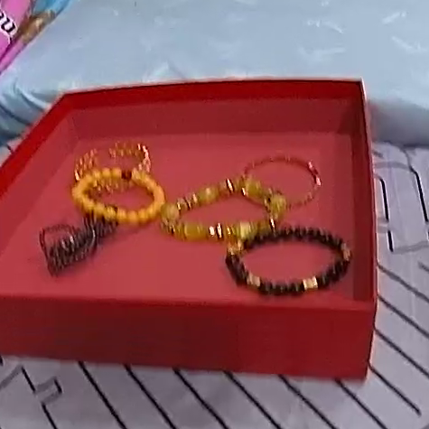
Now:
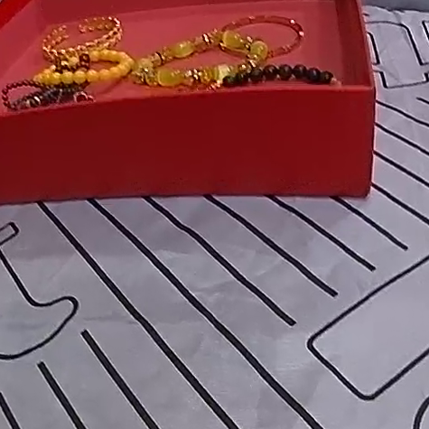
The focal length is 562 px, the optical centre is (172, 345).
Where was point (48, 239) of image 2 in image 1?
[88, 403]
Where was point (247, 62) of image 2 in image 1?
[267, 220]
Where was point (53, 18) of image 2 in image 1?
[85, 135]
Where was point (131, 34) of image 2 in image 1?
[159, 164]
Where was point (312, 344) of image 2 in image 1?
out of view
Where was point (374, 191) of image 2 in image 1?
[370, 374]
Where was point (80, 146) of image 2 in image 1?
[119, 328]
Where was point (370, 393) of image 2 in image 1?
out of view
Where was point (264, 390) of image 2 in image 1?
out of view
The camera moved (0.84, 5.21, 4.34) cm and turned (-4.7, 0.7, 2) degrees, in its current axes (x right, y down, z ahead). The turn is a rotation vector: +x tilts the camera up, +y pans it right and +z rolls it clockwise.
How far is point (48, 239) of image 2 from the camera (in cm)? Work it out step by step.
Match in image 1: (88, 403)
Lens distortion: small
With the camera's turn undone = (88, 403) rotated by (4.7, -0.7, -2) degrees = (83, 360)
Shift in y = 360 - 239 = 121 px
Pixels from centre = 360 - 345 = 15 px
Depth = (focal length × move down - pixels from centre × move ahead) / shift = (562 × 5.21 - 15 × 4.34) / 121 = (2928.02 - 65.1) / 121 = 2862.92 / 121 = 23.7 cm
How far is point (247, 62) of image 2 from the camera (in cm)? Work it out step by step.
Match in image 1: (267, 220)
Lens distortion: too large to triangulate
Estimated depth ≈ 27.9 cm
